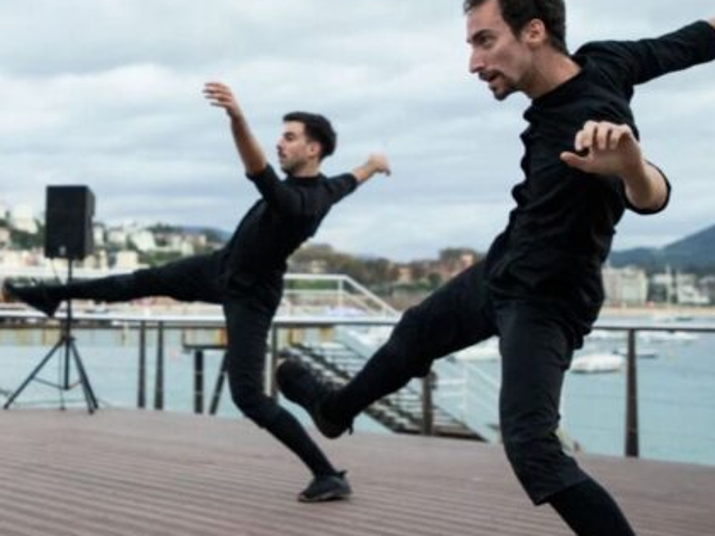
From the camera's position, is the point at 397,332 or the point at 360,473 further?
the point at 360,473

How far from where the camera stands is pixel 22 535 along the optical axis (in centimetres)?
420

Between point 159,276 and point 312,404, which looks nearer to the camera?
point 312,404

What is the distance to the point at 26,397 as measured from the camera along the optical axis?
1257 cm

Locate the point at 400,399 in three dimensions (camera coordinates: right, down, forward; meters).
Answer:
(0.53, 1.61, 16.69)

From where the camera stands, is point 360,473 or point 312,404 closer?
point 312,404

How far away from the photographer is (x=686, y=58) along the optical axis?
3.31 metres

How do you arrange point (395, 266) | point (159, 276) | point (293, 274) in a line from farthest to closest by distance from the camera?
point (293, 274) → point (395, 266) → point (159, 276)

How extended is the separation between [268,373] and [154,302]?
10835 mm

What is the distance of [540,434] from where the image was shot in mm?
2877

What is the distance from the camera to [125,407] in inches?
450

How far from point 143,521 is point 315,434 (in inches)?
203

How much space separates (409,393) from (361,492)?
10570 mm

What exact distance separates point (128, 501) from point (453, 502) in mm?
1292

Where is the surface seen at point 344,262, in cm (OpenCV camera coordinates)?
(-22, -9, 2269)

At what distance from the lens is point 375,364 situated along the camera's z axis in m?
3.68

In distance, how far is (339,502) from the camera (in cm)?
532

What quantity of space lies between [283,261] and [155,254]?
22.7 m

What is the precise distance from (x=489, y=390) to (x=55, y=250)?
4.37 meters

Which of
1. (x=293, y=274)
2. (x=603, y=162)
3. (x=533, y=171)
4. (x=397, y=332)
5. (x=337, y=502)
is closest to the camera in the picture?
(x=603, y=162)

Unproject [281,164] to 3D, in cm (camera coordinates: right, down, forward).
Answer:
(-31, -42, 544)

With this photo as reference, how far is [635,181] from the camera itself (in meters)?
2.66

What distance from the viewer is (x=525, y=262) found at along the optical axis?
3.03 m
